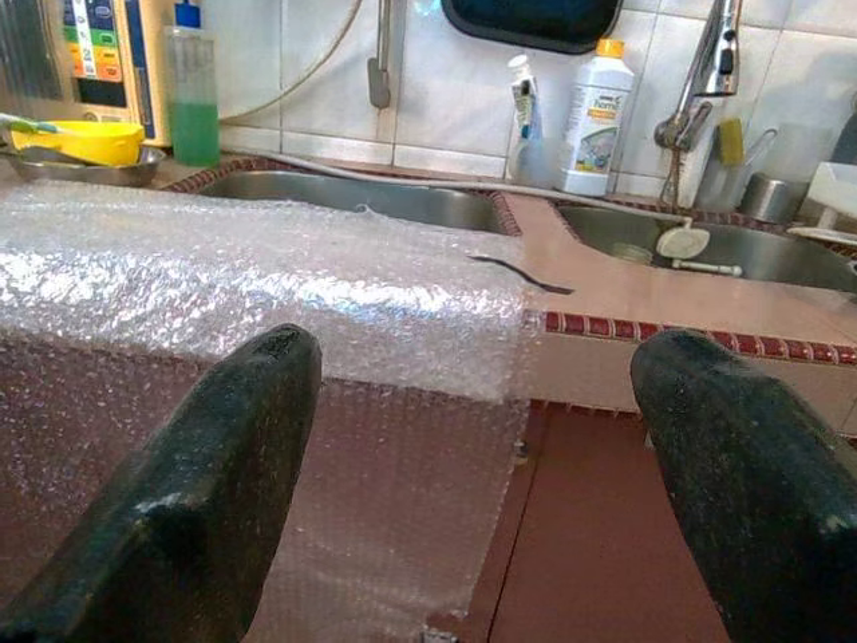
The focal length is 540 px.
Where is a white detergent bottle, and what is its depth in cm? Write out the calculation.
Pixel: (605, 79)
Opposite edges: (575, 192), (614, 41)
Size in pixels = √((614 − 575)² + (192 − 41)²) = 156 px
Real size ≈ 22.7 cm
Distance from the camera = focal length × real size ÷ size in pixels = 540 × 22.7 ÷ 156 = 78.6 cm
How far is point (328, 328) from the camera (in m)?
0.40
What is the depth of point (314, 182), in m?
0.85
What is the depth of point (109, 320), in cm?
39.5
